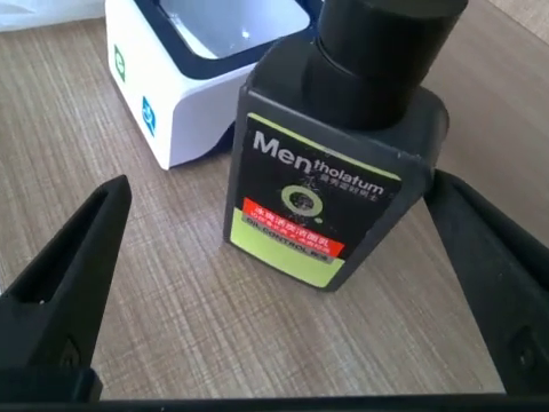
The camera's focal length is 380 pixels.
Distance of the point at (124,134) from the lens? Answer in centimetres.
Estimated at 21.1 cm.
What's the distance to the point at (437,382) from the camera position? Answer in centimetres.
Somewhere near 17.7 cm.
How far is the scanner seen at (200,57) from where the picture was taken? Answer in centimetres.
18.4 cm from the camera.
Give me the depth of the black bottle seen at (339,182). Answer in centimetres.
I'd estimate 12.3 cm.
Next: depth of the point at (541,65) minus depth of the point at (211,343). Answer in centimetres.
By about 17.1 cm.
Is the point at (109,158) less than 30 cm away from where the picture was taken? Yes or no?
yes
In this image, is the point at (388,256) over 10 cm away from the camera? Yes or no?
yes
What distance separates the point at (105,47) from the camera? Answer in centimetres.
About 24.6 cm.
